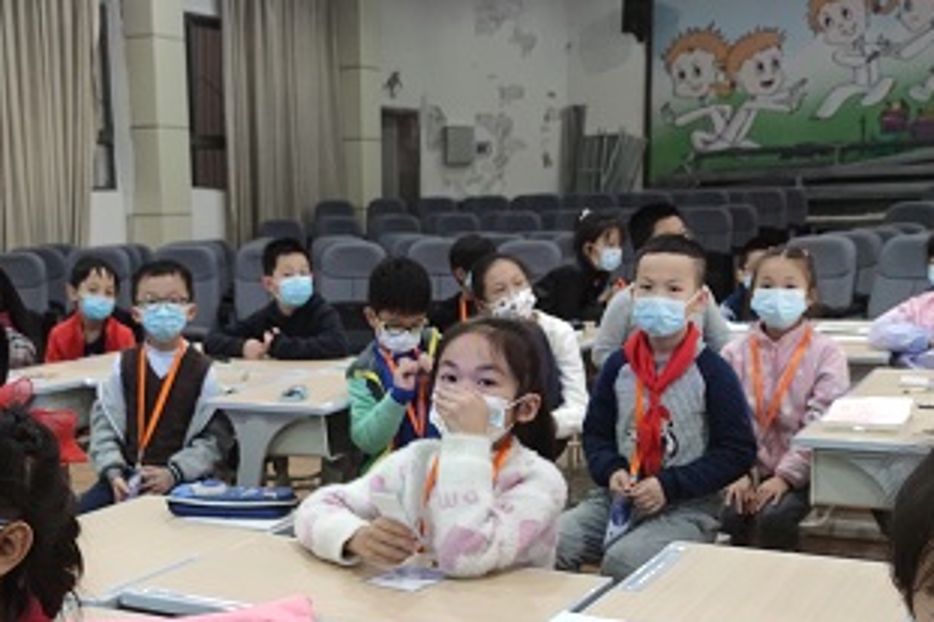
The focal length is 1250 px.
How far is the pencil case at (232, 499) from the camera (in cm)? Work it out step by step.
Endpoints: (166, 496), (298, 504)
Physical size ≈ 23.4 cm
Apparent size = √((298 - 166)² + (504 - 496)²) = 132 px
Depth = focal length · physical size / apparent size = 1250 · 23.4 / 132 = 221.6 cm
